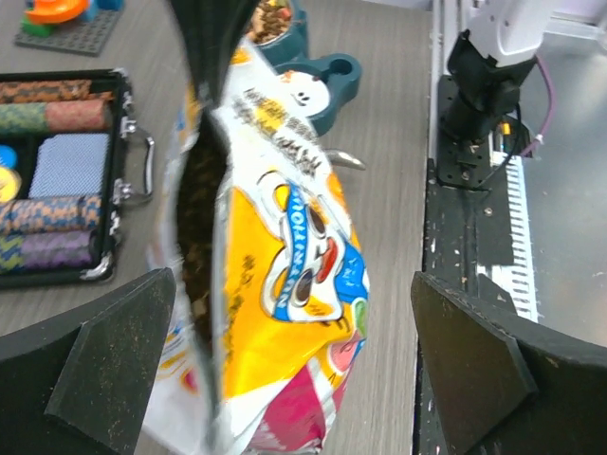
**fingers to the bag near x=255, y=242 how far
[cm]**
7 centimetres

